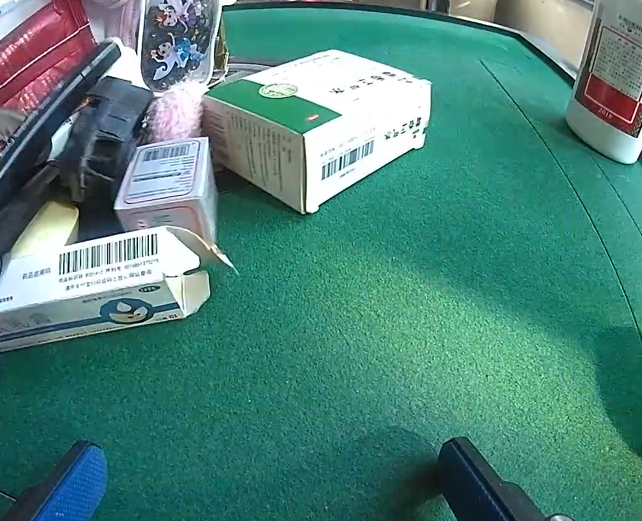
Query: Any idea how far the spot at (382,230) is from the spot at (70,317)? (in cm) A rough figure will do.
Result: 14 cm
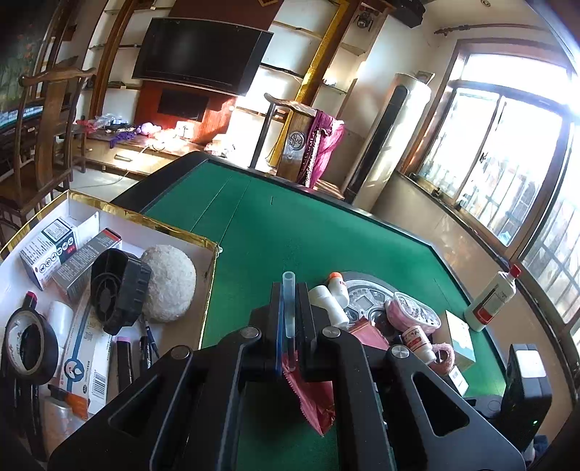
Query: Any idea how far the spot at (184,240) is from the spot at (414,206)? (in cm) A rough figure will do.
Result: 186 cm
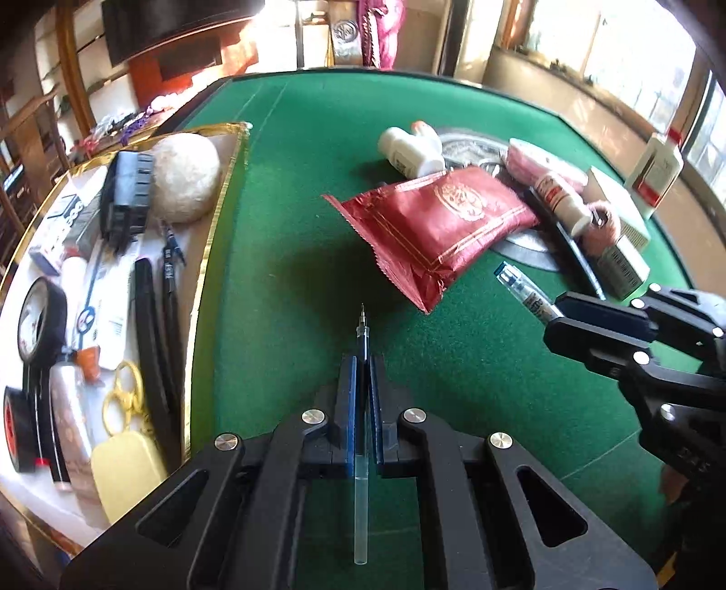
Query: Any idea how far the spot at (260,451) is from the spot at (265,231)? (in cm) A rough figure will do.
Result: 15 cm
